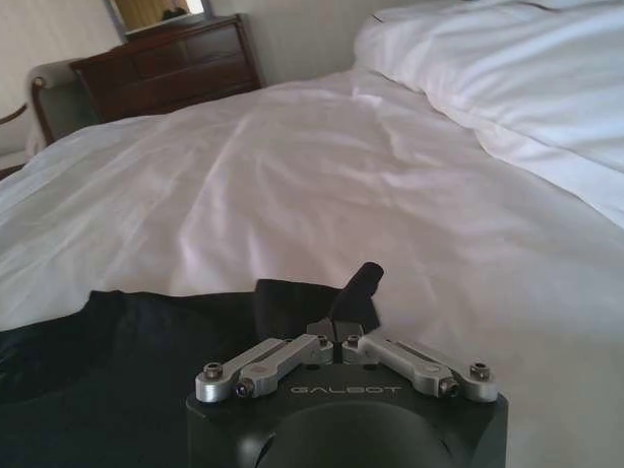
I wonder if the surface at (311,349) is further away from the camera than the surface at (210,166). Nope.
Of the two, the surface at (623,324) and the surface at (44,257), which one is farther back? It would be the surface at (44,257).
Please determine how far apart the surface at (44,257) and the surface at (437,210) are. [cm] Estimated: 47.8 centimetres.
